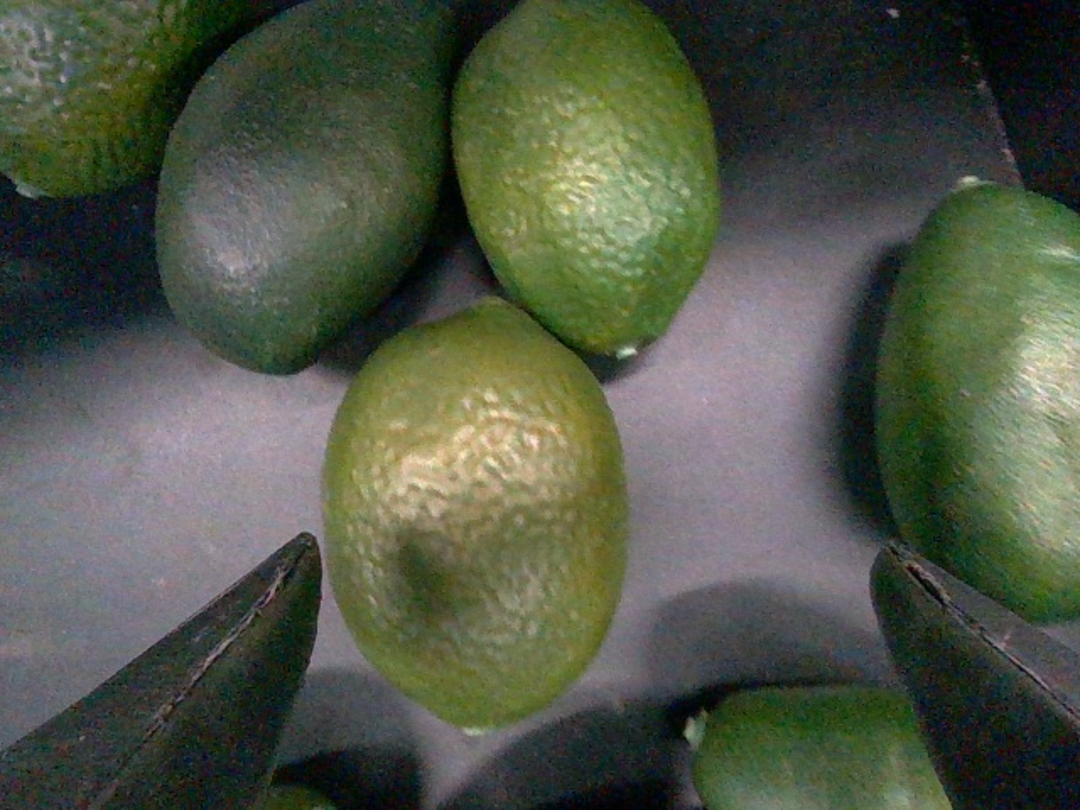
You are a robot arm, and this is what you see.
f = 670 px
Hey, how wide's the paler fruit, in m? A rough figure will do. 0.06 meters
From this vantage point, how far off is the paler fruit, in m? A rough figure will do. 0.12 meters
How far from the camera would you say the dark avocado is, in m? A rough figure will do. 0.13 meters
